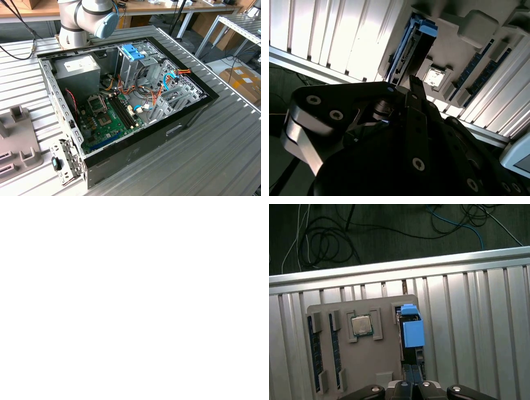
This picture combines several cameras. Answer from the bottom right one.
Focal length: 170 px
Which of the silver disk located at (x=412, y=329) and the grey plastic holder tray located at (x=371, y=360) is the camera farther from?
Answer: The grey plastic holder tray
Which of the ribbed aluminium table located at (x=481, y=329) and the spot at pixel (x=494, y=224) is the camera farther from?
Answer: The spot at pixel (x=494, y=224)
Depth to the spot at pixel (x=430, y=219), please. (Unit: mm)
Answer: 1192 mm
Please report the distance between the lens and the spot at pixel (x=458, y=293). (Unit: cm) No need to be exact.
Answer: 34 cm
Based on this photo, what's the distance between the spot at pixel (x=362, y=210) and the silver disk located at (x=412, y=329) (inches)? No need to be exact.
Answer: 49 in
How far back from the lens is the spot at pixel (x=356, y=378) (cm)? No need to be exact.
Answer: 33 cm
